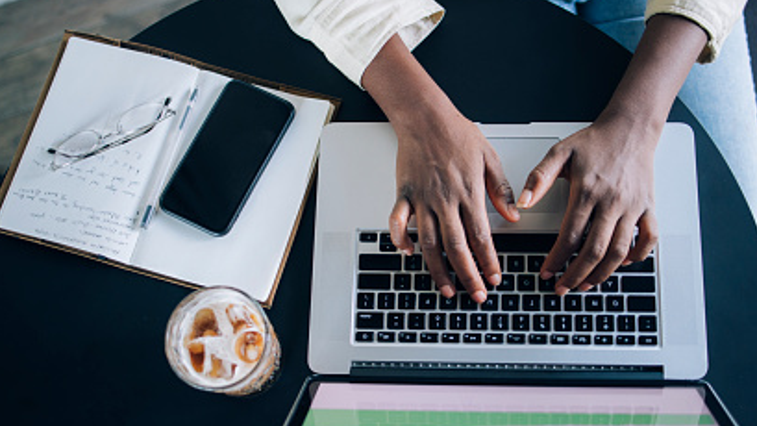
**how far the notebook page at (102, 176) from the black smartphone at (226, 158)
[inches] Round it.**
Straight line: 5 inches.

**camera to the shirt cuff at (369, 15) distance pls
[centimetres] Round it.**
72 centimetres or so.

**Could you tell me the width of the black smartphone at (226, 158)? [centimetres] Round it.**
Somewhere near 7 centimetres.

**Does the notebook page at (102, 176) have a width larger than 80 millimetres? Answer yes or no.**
Yes

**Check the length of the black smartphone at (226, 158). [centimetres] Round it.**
close to 14 centimetres

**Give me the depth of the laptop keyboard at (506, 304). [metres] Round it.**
Roughly 0.70 metres.

